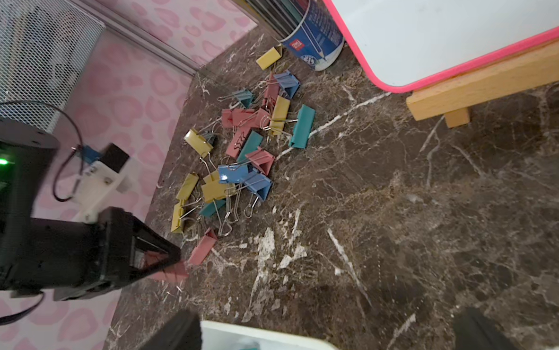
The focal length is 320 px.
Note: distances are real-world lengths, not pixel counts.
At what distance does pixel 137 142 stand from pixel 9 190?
0.596 metres

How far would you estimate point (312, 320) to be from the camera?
0.313 meters

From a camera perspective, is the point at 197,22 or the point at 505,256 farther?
the point at 197,22

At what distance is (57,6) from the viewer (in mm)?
661

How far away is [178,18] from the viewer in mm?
768

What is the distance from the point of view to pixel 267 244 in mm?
404

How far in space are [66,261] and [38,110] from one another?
455mm

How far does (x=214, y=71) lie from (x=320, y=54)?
16.94 inches

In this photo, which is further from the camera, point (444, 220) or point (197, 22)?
point (197, 22)

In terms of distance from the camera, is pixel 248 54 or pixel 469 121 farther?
pixel 248 54

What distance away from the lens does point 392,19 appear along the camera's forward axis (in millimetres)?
207

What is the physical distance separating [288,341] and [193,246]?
0.346 meters

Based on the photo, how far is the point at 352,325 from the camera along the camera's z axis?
277 mm

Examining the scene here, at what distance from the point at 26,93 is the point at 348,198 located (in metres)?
0.630

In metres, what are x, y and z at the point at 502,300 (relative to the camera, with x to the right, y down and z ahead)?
(0.145, 0.076, 0.195)

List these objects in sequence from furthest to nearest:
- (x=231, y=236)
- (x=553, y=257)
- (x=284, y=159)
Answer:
1. (x=231, y=236)
2. (x=284, y=159)
3. (x=553, y=257)

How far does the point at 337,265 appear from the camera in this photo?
1.012 ft

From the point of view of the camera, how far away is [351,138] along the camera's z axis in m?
0.346

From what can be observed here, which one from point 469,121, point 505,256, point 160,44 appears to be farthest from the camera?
point 160,44

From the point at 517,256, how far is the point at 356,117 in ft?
0.668

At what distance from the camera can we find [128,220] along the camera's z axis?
1.129 ft

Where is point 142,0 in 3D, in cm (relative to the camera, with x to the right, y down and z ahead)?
(-30.8, -37.5, 74.6)

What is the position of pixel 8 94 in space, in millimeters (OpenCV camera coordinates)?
(-469, -136, 617)
